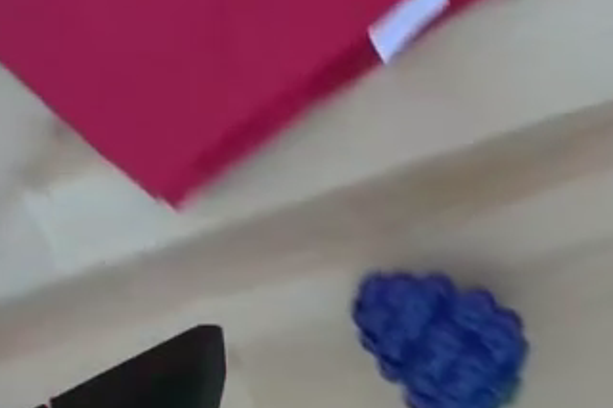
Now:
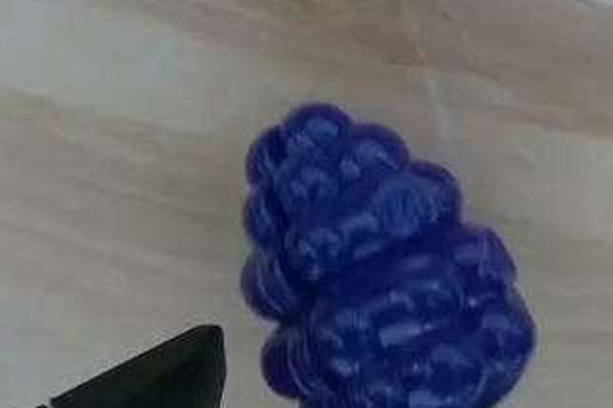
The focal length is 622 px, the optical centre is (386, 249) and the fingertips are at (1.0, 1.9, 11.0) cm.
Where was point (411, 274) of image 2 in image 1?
[437, 335]
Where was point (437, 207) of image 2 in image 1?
[438, 297]
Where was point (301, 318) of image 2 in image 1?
[402, 377]
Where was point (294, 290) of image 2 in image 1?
[392, 366]
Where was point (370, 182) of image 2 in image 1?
[403, 301]
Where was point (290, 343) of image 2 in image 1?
[405, 390]
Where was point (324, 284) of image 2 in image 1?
[403, 357]
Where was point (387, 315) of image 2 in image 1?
[435, 356]
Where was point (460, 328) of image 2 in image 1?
[472, 345]
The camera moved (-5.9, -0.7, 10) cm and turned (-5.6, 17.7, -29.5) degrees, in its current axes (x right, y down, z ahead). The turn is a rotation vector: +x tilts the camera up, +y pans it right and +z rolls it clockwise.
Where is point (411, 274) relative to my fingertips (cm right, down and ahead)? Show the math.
In image 1: (437, 335)
Lens distortion: small
Corrected for the turn = (437, 335) rotated by (5.6, -17.7, 29.5) degrees = (216, 242)
Shift in x = 216 − 411 = -195 px
Pixels from centre = 216 − 386 = -170 px
Depth = (focal length × move right − pixels from centre × move ahead) / shift = (622 × (-5.9) − (-170) × 10) / (-195) = (-3669.8 − (-1700)) / (-195) = -1969.8 / (-195) = 10.1 cm
Right of the camera = (x − centre x) × depth / focal length = (411 − 386) × 10.1 / 622 = 0.4 cm
Down from the camera = (y − centre y) × depth / focal length = (274 − 249) × 10.1 / 622 = 0.4 cm
From the fingertips = (right, down, depth) − fingertips = (0.4, 0.4, 10.1) − (1.0, 1.9, 11.0) = (-0.6, -1.5, -0.9) cm
If I closed now, would that point be between the fingertips? maybe
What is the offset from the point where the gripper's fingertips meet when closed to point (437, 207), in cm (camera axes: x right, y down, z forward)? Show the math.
In image 1: (438, 297)
Lens distortion: small
Corrected for the turn = (438, 297) rotated by (5.6, -17.7, 29.5) degrees = (236, 209)
Shift in x = 236 − 437 = -201 px
Pixels from centre = 236 − 386 = -150 px
Depth = (focal length × move right − pixels from centre × move ahead) / shift = (622 × (-5.9) − (-150) × 10) / (-201) = (-3669.8 − (-1500)) / (-201) = -2169.8 / (-201) = 10.8 cm
Right of the camera = (x − centre x) × depth / focal length = (437 − 386) × 10.8 / 622 = 0.9 cm
Down from the camera = (y − centre y) × depth / focal length = (207 − 249) × 10.8 / 622 = -0.7 cm
From the fingertips = (right, down, depth) − fingertips = (0.9, -0.7, 10.8) − (1.0, 1.9, 11.0) = (-0.1, -2.6, -0.2) cm
If I closed now, would that point be between the fingertips? no
